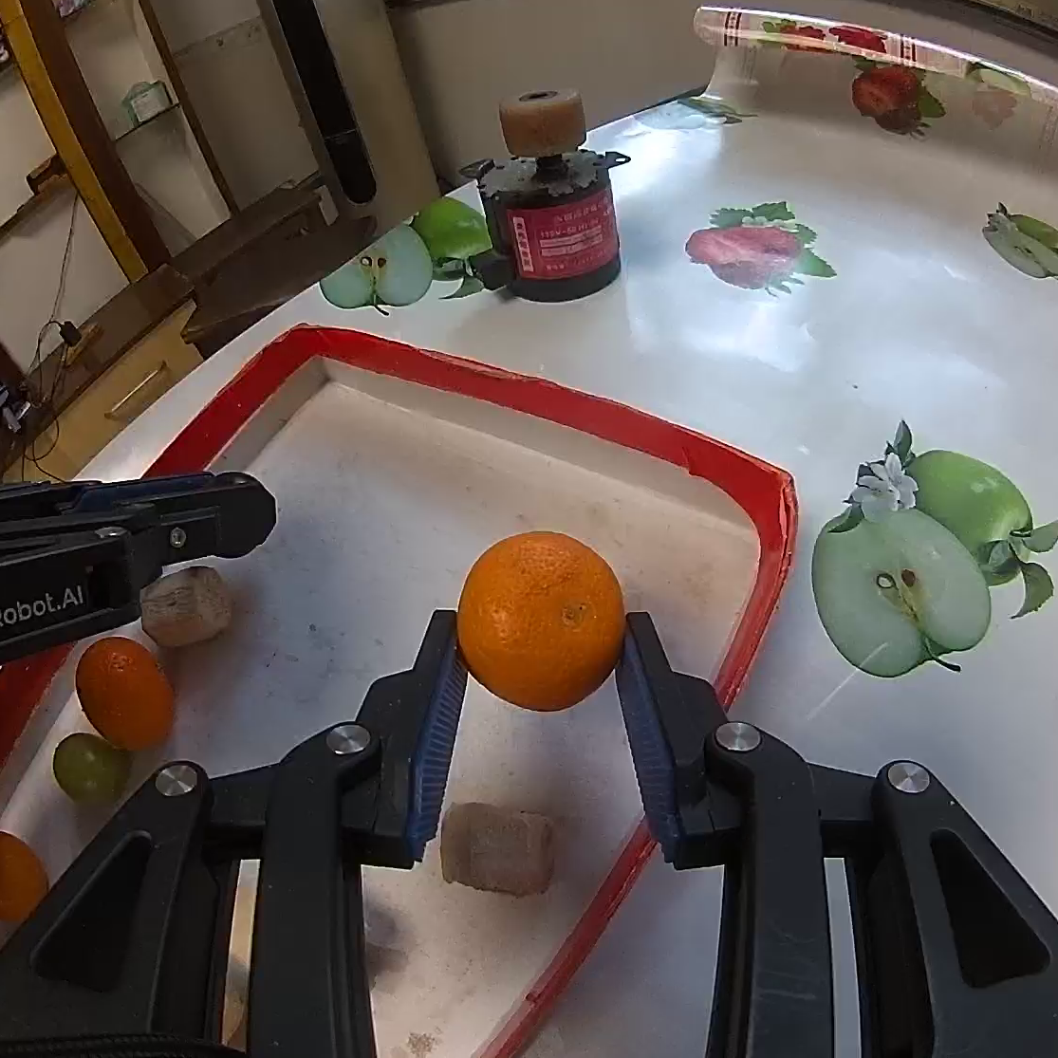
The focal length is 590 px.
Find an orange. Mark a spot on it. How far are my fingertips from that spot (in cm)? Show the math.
Where the fingertips would meet: pixel (541, 639), depth ≈ 12.9 cm
Orange: pixel (543, 618), depth ≈ 10.4 cm
Forward = object depth - fingertip depth = 10.4 - 12.9 = -2.5 cm
Right of the fingertips ≈ 0.0 cm
Down from the fingertips ≈ -1.1 cm
Straight-line distance = √(forward² + right² + down²) = √((-2.5)² + 0.0² + (-1.1)²) = 2.7 cm
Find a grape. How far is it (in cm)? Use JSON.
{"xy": [90, 762], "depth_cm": 12.6}
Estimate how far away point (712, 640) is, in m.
0.146
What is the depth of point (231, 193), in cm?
153.7
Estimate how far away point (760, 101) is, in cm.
36.8
